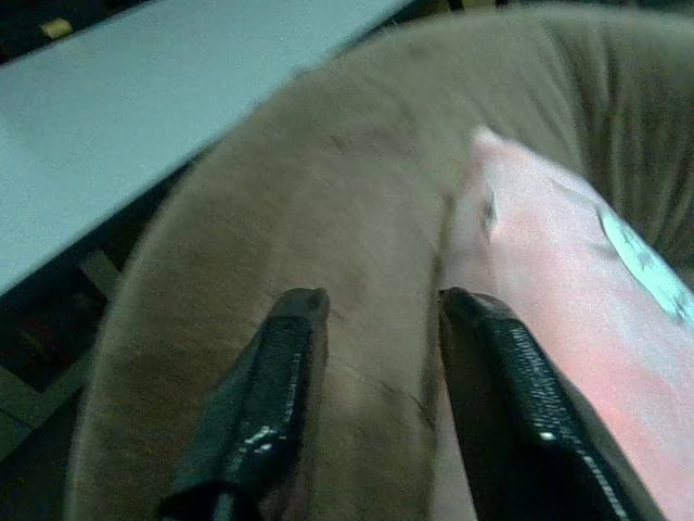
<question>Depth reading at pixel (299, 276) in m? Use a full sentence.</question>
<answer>The distance between the camera and pixel (299, 276) comes out to 0.264 metres.</answer>
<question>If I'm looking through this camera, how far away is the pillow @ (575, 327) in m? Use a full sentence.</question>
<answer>Looking through the camera, the pillow @ (575, 327) is about 0.177 metres away.</answer>
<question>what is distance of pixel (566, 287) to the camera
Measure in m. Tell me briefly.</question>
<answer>Along the camera's viewing axis, pixel (566, 287) is 0.191 metres out.</answer>
